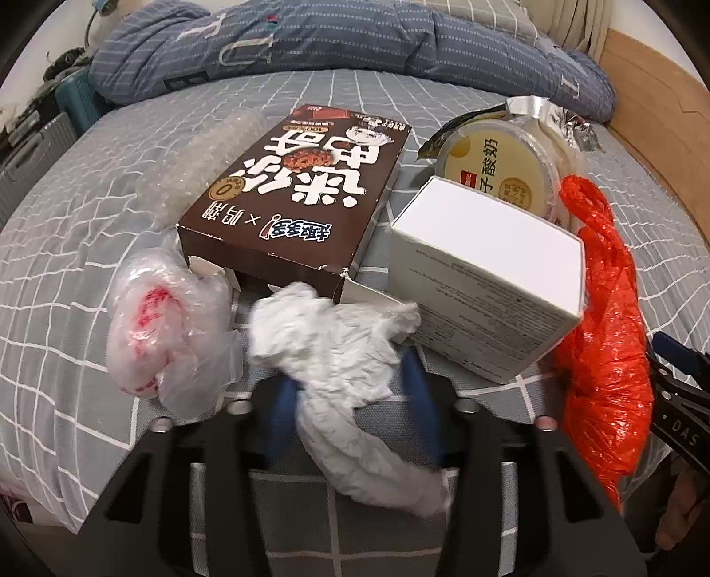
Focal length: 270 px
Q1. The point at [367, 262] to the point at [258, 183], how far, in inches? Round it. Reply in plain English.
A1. In the real scene, the point at [367, 262] and the point at [258, 183] are separated by 3 inches, point to point.

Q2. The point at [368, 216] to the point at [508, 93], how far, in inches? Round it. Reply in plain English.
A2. In the real scene, the point at [368, 216] and the point at [508, 93] are separated by 32 inches, point to point.

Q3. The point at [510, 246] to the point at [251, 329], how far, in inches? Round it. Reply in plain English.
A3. In the real scene, the point at [510, 246] and the point at [251, 329] are separated by 4 inches, point to point.

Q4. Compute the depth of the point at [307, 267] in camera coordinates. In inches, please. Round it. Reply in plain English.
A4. Looking through the camera, the point at [307, 267] is about 4 inches away.

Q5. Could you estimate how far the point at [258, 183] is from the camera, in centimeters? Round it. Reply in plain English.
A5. Seen from the camera, the point at [258, 183] lies at a depth of 13 centimeters.

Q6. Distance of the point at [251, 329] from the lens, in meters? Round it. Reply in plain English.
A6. The camera sees the point at [251, 329] at a depth of 0.10 meters.

